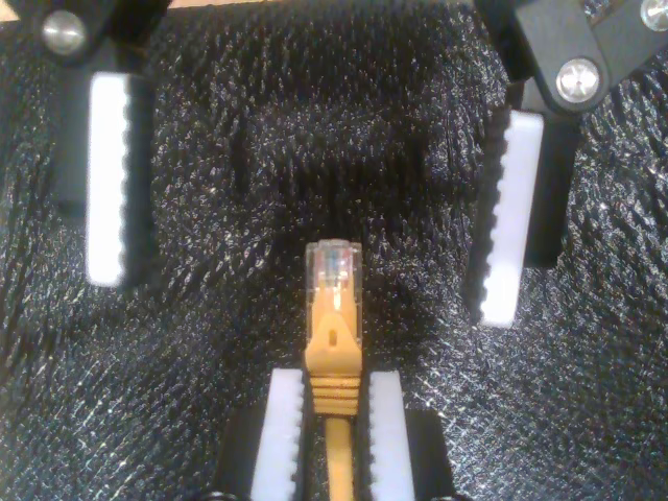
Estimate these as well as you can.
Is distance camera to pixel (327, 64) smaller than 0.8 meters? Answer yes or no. Yes.
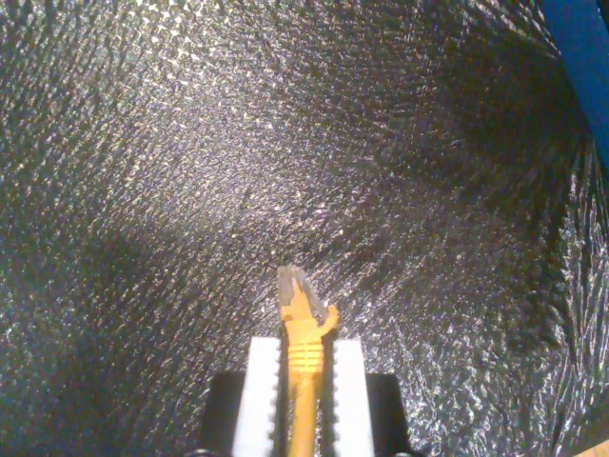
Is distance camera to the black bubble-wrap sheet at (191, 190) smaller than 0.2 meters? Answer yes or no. No.
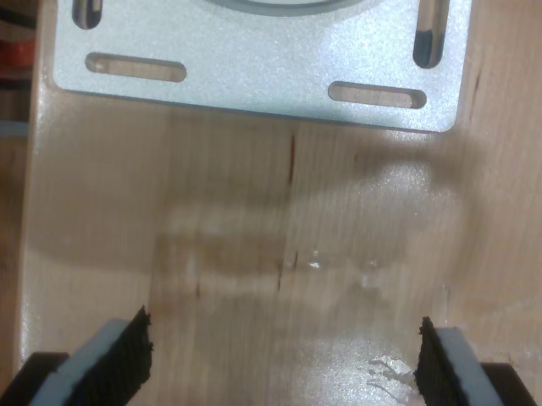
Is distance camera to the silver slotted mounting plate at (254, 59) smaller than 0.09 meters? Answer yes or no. No.
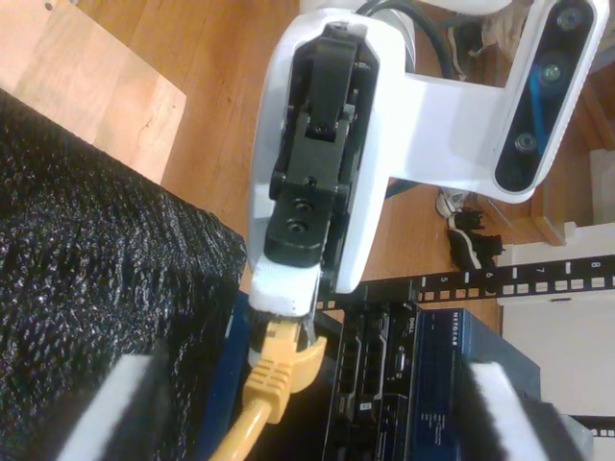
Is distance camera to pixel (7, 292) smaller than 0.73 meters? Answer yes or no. Yes.
